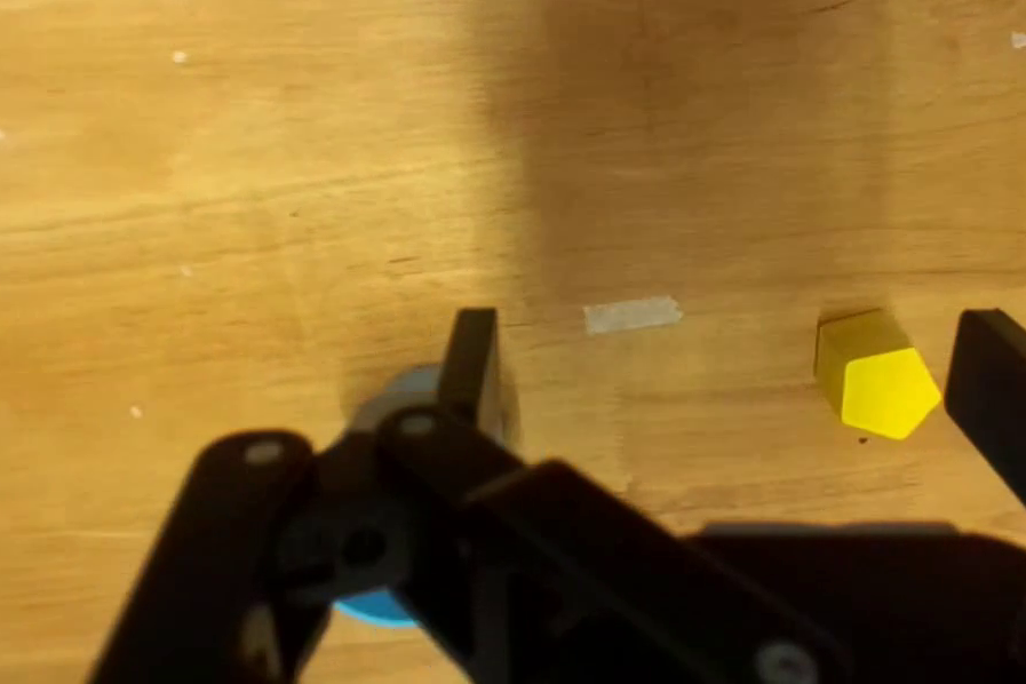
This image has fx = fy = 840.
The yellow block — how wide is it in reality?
3.9 centimeters.
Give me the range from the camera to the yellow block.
33.1 centimeters.
